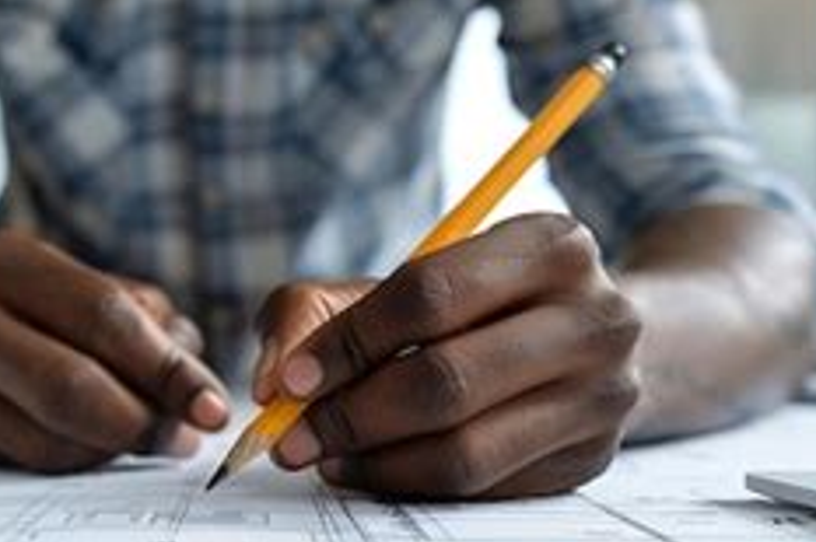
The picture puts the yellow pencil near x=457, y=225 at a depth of 43.1 centimetres.
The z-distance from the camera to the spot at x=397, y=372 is 39.4 centimetres.
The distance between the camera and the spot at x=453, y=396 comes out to 39.1 centimetres.
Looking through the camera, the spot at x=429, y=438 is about 39.8 centimetres away.
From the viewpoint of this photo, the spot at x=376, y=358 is 39.5 centimetres away.
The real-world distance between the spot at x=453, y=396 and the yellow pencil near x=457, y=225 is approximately 5.9 centimetres.
